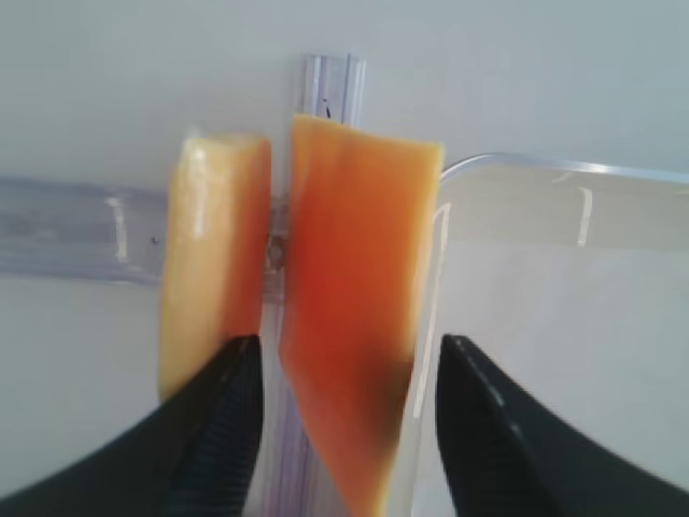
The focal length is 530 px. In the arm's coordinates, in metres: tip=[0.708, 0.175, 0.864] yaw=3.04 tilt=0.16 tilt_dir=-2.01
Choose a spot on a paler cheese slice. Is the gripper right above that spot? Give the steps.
Paler cheese slice: pixel (209, 270)
Going straight down, the gripper lands at: (350, 357)
Error right in the picture ≈ -0.027 m
Error up in the picture ≈ 0.027 m
Picture right, in the arm's axes = (cos(yaw), sin(yaw)) = (cos(3.04), sin(3.04)) = (-0.995, 0.101)
Picture up, in the arm's axes = (-sin(yaw), cos(yaw)) = (-0.101, -0.995)
Move = error right * picture right + error up * picture up = -0.027 * (-0.995, 0.101) + 0.027 * (-0.101, -0.995) = (0.024, -0.030) m
Target = tip + move = (0.708, 0.175) + (0.024, -0.030) = (0.732, 0.145) m
Length of the move = sqrt(0.024^2 + (-0.030)^2) = 0.038 m
Lined up (within 0.02 m)? 0.038 >= 0.02, so no
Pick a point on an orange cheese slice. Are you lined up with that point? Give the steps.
Orange cheese slice: pixel (355, 313)
Going straight down, the gripper lands at: (350, 357)
Error right in the picture ≈ 0.001 m
Error up in the picture ≈ 0.010 m
Picture right, in the arm's axes = (cos(yaw), sin(yaw)) = (cos(3.04), sin(3.04)) = (-0.995, 0.101)
Picture up, in the arm's axes = (-sin(yaw), cos(yaw)) = (-0.101, -0.995)
Move = error right * picture right + error up * picture up = 0.001 * (-0.995, 0.101) + 0.010 * (-0.101, -0.995) = (-0.002, -0.010) m
Target = tip + move = (0.708, 0.175) + (-0.002, -0.010) = (0.706, 0.165) m
Length of the move = sqrt((-0.002)^2 + (-0.010)^2) = 0.010 m
Lined up (within 0.02 m)? 0.010 < 0.02, so yes
